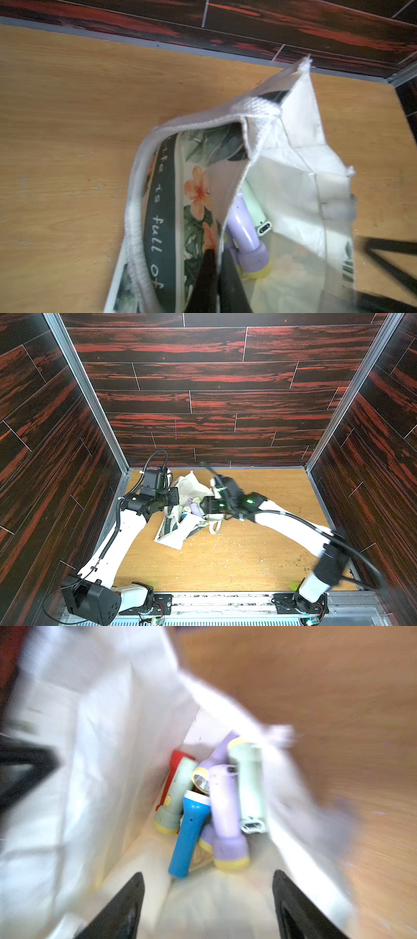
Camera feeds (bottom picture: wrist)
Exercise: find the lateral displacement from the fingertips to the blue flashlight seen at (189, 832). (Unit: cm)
Left: 2.4 centimetres.

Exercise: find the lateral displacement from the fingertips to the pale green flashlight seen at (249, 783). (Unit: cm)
Right: 5.4 centimetres.

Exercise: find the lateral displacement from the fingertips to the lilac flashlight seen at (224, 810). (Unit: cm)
Right: 2.2 centimetres.

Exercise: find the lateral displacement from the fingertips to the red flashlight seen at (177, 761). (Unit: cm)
Left: 5.0 centimetres.

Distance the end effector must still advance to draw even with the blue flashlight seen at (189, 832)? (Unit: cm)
Roughly 13.3 centimetres.

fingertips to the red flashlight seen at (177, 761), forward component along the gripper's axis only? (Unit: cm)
Roughly 23.3 centimetres.

